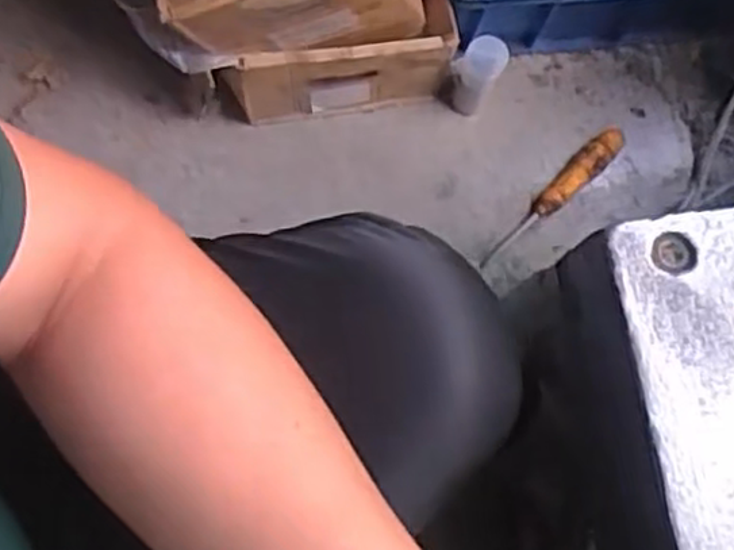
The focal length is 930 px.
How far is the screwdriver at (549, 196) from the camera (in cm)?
91.3
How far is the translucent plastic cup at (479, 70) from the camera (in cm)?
90.5
